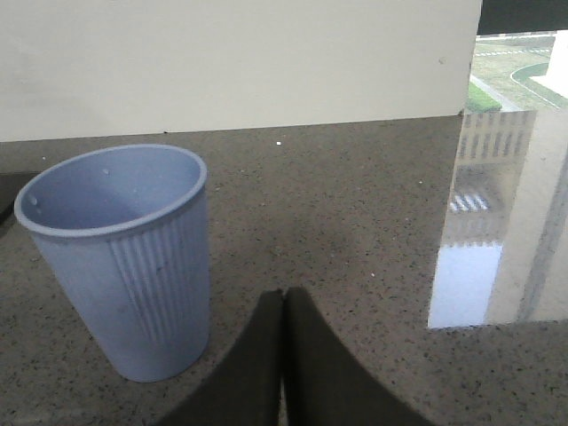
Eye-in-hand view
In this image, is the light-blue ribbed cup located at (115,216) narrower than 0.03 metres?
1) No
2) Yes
1
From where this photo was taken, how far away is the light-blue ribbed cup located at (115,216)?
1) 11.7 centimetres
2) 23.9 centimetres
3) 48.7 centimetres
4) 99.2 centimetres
2
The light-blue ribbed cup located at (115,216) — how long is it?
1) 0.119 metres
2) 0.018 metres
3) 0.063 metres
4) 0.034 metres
1
